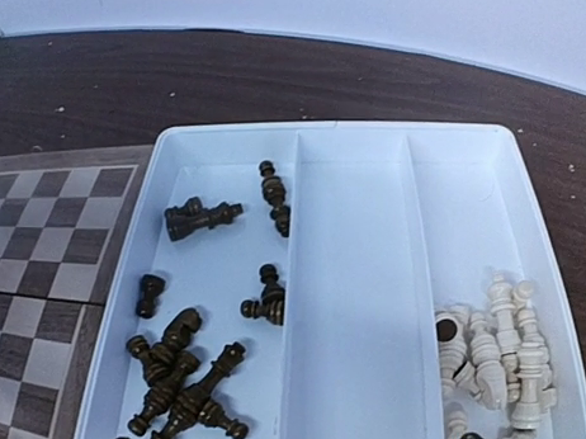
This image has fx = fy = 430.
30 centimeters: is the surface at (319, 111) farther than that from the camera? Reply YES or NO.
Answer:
YES
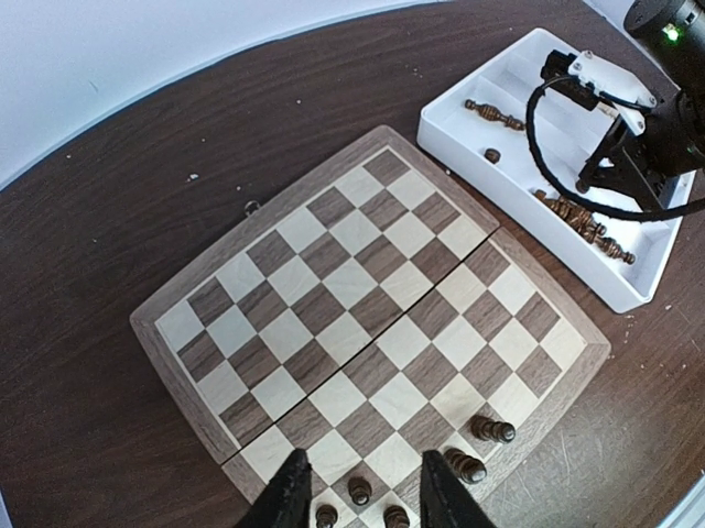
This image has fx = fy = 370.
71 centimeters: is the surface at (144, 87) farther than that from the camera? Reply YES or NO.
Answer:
NO
